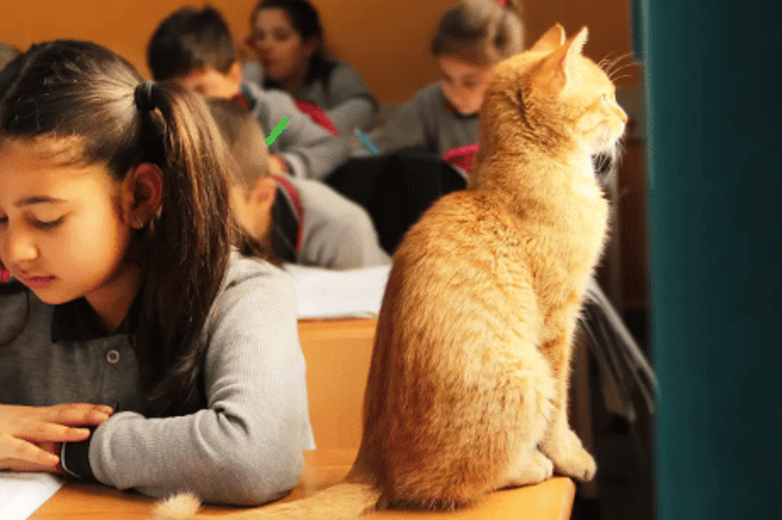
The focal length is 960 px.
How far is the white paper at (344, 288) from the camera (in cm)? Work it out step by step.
Endpoints: (285, 270), (389, 270)
True size ~ 16.4 cm
Apparent size = 389 - 285 = 104 px
Depth = focal length * true size / apparent size = 960 * 16.4 / 104 = 151.4 cm
